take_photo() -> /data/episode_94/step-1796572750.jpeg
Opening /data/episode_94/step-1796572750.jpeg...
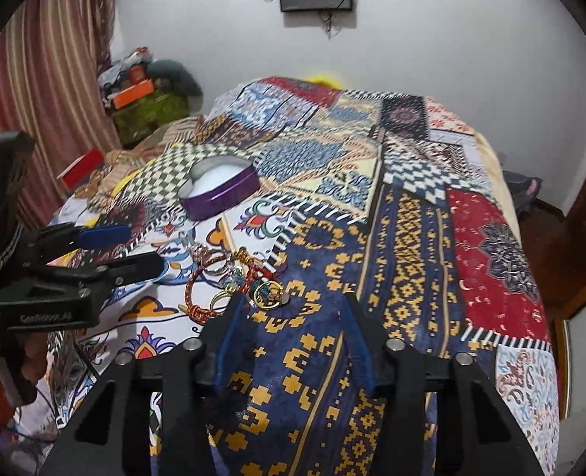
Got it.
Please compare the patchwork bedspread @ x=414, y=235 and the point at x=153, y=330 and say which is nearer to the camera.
point at x=153, y=330
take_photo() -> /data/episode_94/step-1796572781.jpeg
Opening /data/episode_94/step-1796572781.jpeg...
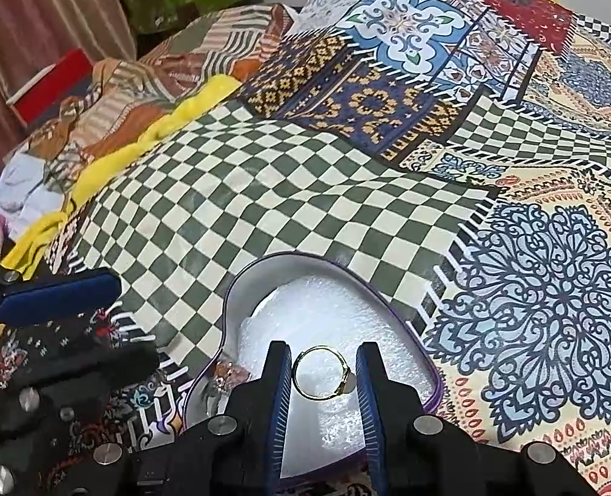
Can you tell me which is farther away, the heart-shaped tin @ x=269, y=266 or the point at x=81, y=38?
point at x=81, y=38
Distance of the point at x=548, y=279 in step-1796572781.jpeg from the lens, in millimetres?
153
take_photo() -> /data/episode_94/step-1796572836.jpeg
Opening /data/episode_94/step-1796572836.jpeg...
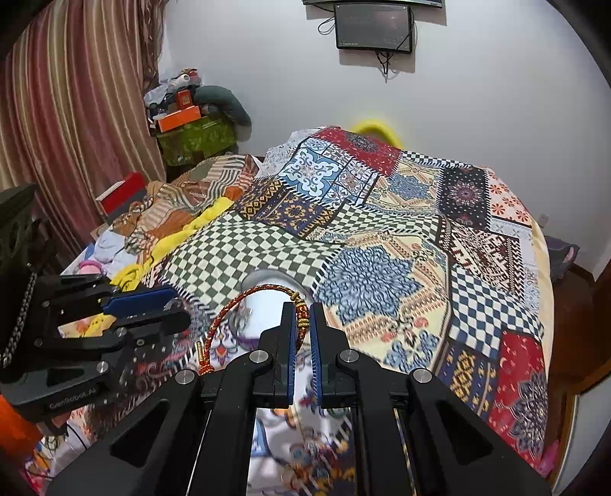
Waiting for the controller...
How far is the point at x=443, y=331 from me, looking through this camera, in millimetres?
208
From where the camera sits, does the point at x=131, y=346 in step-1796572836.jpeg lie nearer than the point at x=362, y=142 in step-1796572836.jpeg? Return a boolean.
True
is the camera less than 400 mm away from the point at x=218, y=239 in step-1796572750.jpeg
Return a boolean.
True
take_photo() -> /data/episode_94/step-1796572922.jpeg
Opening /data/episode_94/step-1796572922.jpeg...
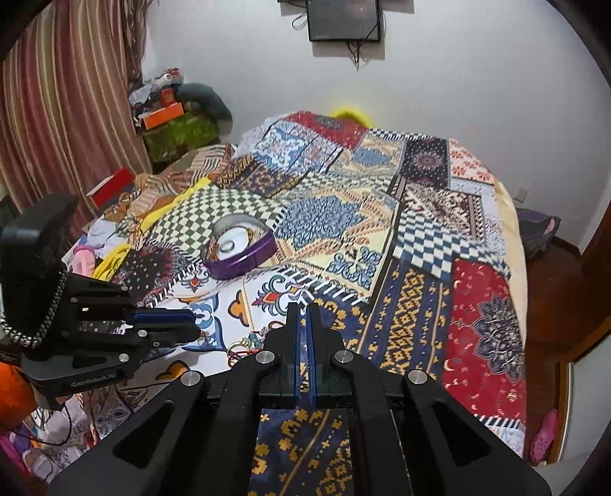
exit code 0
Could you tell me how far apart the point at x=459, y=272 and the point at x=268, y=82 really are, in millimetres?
1559
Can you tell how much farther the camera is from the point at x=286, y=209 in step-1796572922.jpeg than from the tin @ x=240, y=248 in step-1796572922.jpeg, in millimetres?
64
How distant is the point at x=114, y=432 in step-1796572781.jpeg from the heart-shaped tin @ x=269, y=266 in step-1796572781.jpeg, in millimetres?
121
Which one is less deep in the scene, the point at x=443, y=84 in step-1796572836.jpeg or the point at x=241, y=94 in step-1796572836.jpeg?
point at x=443, y=84 in step-1796572836.jpeg
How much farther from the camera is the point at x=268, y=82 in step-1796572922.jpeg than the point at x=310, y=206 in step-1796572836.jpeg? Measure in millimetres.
756
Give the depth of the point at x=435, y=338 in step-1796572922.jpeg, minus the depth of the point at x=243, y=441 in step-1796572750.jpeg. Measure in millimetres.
128
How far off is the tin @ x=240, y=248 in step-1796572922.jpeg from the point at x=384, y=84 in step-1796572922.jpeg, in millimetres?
1283
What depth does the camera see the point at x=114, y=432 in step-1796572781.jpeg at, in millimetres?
160
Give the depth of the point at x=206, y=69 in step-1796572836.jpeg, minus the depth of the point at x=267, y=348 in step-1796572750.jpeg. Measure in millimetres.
1196
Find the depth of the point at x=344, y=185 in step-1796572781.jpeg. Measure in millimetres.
235
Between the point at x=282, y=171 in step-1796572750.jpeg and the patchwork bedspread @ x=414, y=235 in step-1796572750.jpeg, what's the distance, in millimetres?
185
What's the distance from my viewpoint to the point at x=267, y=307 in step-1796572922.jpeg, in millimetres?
225
